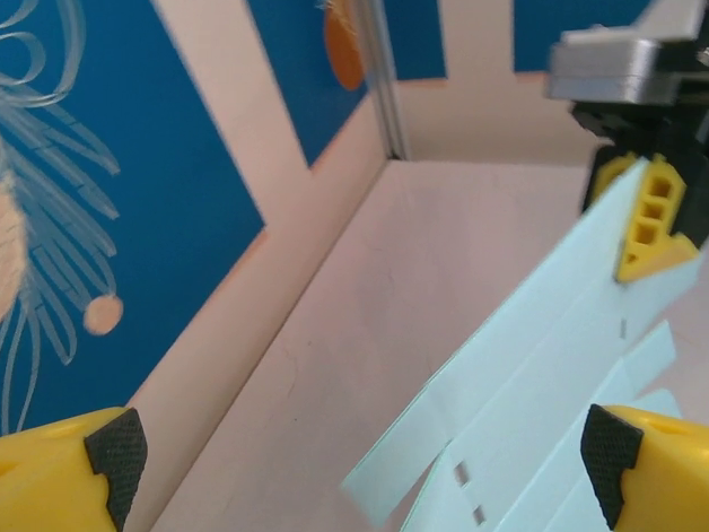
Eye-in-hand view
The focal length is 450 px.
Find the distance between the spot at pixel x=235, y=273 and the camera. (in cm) 55.3
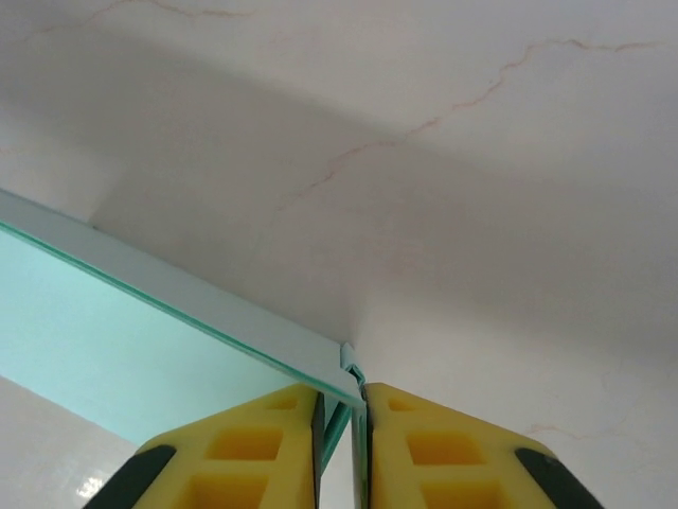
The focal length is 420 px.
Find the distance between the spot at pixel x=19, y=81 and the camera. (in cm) 23.2
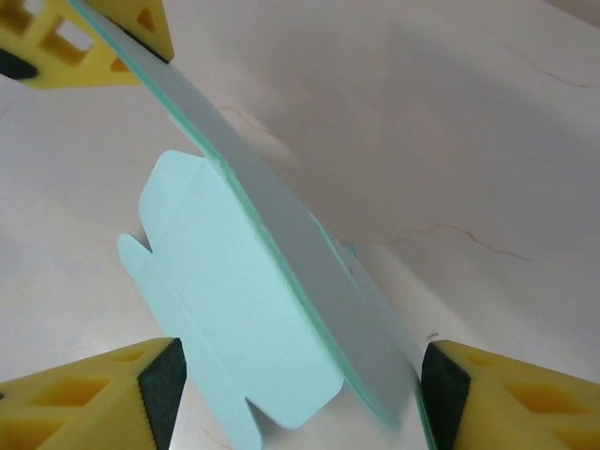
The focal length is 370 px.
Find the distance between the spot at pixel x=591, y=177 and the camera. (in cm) 28.9
